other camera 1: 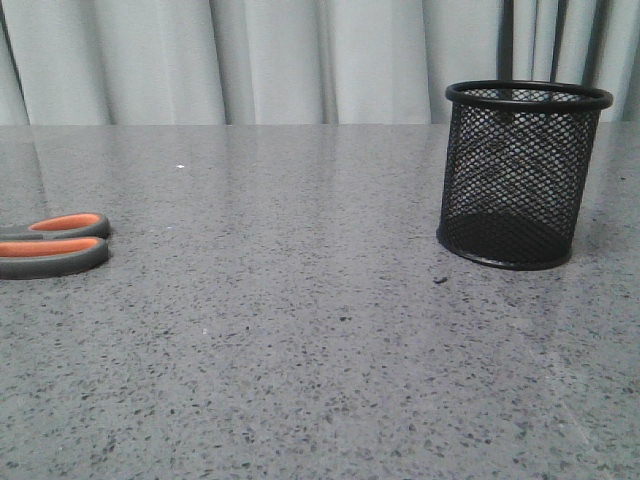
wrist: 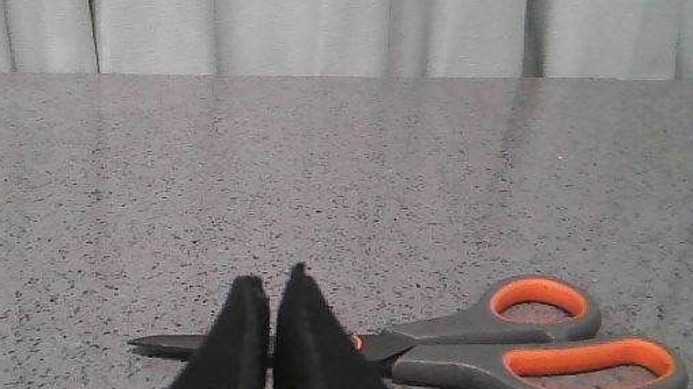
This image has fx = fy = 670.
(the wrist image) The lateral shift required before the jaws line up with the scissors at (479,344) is 7.8 cm to the right.
